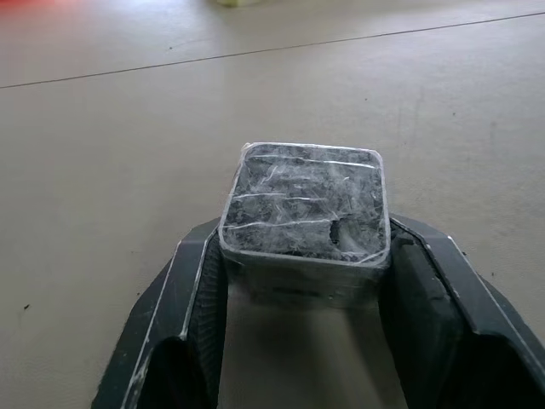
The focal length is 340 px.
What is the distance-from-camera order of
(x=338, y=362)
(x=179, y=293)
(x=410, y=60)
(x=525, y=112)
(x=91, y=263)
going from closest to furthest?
(x=179, y=293), (x=338, y=362), (x=91, y=263), (x=525, y=112), (x=410, y=60)

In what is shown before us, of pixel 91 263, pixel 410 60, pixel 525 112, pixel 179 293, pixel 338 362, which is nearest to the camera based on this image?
pixel 179 293

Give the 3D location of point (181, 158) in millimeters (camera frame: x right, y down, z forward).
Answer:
(-35, -17, 135)

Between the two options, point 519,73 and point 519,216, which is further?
point 519,73

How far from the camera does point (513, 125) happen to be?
0.465 feet

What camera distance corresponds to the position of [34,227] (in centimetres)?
11.8

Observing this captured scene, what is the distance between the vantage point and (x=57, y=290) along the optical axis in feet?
0.33

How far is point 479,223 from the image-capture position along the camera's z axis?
10.9cm

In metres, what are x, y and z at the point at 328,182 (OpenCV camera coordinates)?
(0.015, -0.005, 0.089)

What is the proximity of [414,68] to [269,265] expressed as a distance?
150 millimetres

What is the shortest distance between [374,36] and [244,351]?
0.20m

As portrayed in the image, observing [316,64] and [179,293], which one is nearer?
[179,293]

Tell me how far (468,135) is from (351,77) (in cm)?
6.3

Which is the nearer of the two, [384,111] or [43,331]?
[43,331]

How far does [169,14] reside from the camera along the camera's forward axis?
0.26 meters

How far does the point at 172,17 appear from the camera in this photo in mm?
254

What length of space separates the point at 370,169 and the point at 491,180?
60 mm

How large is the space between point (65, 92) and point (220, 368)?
0.581 ft

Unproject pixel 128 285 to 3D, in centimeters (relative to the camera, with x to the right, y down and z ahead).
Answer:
(-4.2, 2.5, 10.0)

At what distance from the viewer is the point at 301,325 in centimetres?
9.1

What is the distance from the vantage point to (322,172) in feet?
0.30

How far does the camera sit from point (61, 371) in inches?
3.32

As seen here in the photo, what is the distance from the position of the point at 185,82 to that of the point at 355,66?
9.1 cm
